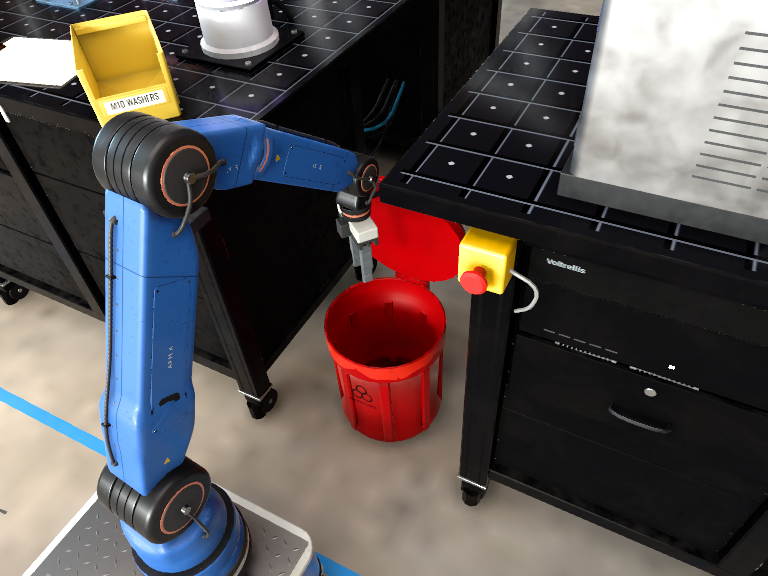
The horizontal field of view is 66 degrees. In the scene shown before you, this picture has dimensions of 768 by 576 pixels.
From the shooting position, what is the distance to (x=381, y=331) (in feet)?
5.992

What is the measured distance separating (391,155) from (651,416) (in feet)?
6.552

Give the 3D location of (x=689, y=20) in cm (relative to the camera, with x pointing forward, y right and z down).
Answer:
(66.4, 34.3, -30.0)

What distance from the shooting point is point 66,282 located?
1924 mm

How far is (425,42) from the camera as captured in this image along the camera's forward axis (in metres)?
2.208

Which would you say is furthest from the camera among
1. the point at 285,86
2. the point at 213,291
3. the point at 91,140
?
the point at 213,291

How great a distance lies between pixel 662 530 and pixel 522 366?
1.794 feet

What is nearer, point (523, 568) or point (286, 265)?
point (523, 568)

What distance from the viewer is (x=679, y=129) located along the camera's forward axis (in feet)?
2.452

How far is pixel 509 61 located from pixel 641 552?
1.222 meters

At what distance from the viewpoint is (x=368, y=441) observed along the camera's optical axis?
1744mm

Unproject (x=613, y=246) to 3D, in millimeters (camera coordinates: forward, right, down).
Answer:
(813, 315, -57)

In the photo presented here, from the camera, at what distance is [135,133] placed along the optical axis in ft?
2.418

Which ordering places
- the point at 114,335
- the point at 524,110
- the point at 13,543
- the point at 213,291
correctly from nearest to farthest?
the point at 114,335
the point at 524,110
the point at 213,291
the point at 13,543

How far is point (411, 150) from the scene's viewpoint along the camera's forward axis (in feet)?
3.300

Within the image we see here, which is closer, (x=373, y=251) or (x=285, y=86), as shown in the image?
(x=285, y=86)

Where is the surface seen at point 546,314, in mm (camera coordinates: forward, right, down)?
(1035, 284, 46)

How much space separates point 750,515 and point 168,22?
5.573 feet

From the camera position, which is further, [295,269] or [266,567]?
[295,269]

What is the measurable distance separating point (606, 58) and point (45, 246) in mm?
1704

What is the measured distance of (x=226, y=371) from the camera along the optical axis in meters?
1.732

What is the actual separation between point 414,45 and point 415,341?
118.3 centimetres

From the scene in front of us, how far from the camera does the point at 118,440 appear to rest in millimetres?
910
